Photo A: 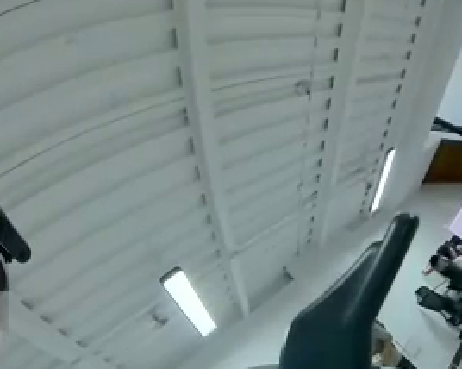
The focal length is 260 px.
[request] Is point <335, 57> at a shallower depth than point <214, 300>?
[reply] yes
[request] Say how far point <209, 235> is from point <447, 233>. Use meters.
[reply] 4.58
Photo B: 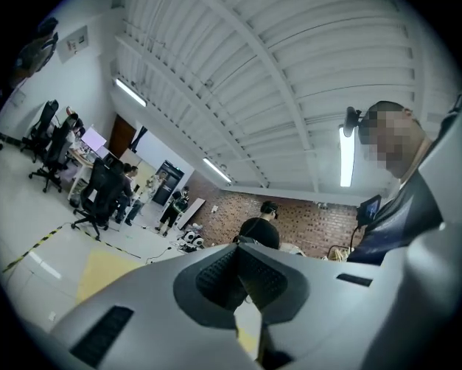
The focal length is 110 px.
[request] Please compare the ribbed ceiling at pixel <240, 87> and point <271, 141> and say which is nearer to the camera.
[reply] ribbed ceiling at pixel <240, 87>
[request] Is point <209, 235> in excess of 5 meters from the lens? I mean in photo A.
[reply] no
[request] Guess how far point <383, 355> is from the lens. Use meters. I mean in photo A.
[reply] 1.83
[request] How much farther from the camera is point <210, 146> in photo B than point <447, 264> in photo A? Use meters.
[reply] 1.26
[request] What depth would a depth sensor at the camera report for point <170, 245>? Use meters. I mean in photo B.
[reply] 2.53
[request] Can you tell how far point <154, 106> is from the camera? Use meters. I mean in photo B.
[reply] 2.62
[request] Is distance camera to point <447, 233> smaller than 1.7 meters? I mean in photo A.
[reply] no
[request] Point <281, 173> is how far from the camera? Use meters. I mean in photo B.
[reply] 2.75
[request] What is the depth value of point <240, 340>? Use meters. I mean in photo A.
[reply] 3.25
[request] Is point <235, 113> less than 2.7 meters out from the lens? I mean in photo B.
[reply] yes
